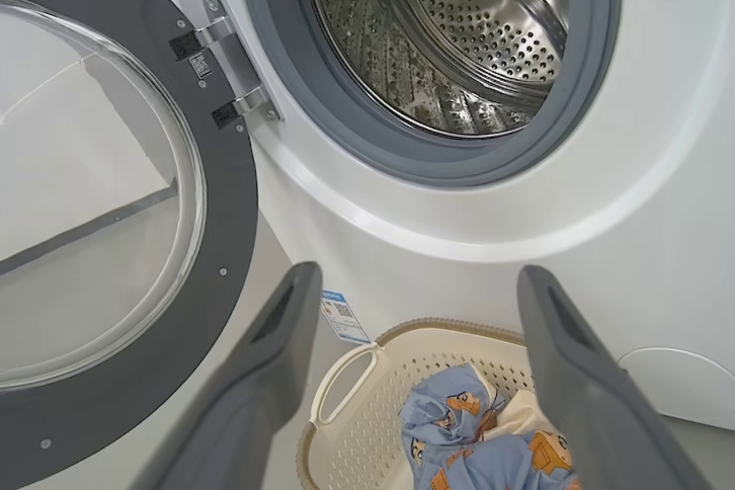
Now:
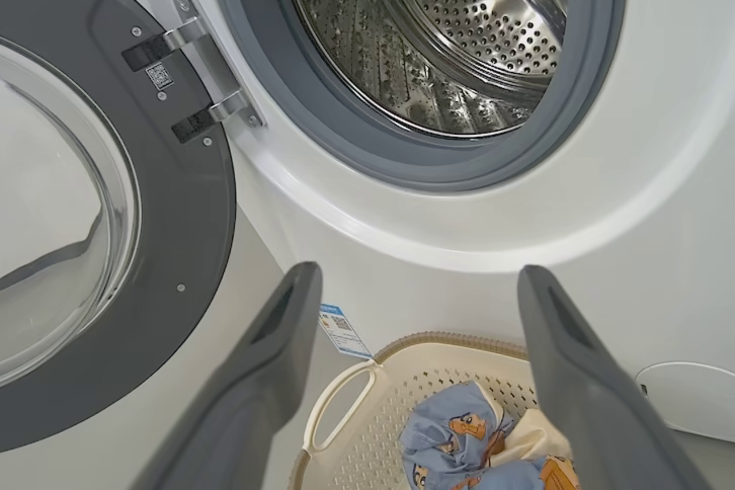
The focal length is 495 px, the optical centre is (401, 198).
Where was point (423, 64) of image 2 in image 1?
[428, 67]
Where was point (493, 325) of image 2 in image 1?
[490, 312]
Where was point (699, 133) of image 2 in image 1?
[679, 140]
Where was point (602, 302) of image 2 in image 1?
[590, 291]
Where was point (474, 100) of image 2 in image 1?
[474, 103]
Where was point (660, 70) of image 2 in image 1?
[647, 84]
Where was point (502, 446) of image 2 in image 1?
[495, 423]
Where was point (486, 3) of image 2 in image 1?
[489, 12]
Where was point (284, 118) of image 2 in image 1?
[302, 114]
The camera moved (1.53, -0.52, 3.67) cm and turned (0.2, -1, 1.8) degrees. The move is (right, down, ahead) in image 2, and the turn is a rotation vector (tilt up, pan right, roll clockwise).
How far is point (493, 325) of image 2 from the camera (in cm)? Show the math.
Same point in image 1: (490, 312)
Lens distortion: small
Corrected for the turn = (490, 312) rotated by (-0.2, 1, -1.8) degrees = (503, 311)
Disparity in y = 311 - 325 = -14 px
Pixels from centre = 311 - 198 = 113 px
Depth = (focal length * move down - pixels from centre * move ahead) / disparity = (495 * (-0.52) - 113 * 3.67) / (-14) = (-257.4 - 414.71) / (-14) = -672.11 / (-14) = 48.0 cm
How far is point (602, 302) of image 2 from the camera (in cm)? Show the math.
Same point in image 1: (590, 291)
Lens distortion: small
Corrected for the turn = (590, 291) rotated by (-0.2, 1, -1.8) degrees = (603, 287)
Disparity in y = 287 - 302 = -15 px
Pixels from centre = 287 - 198 = 89 px
Depth = (focal length * move down - pixels from centre * move ahead) / disparity = (495 * (-0.52) - 89 * 3.67) / (-15) = (-257.4 - 326.63) / (-15) = -584.03 / (-15) = 38.9 cm
